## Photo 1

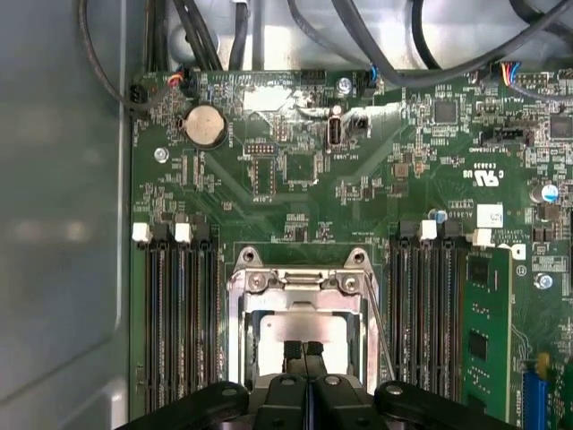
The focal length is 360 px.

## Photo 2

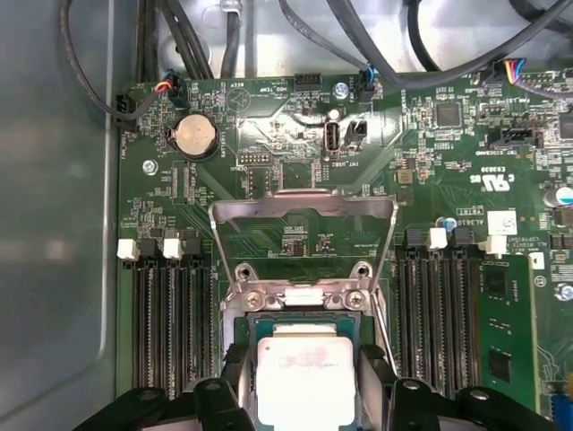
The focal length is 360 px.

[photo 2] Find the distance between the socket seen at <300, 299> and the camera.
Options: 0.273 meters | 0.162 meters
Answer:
0.162 meters
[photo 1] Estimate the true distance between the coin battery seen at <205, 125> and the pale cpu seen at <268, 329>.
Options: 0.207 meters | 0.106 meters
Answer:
0.106 meters
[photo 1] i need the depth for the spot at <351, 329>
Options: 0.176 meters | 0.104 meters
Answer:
0.176 meters
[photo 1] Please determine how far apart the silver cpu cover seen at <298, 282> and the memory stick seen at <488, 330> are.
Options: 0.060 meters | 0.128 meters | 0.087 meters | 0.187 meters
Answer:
0.087 meters
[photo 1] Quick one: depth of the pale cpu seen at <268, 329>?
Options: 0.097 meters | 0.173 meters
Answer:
0.173 meters
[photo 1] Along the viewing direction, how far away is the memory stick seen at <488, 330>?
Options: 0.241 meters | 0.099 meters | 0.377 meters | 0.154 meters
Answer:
0.154 meters
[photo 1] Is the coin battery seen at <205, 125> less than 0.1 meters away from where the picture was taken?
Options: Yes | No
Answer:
No
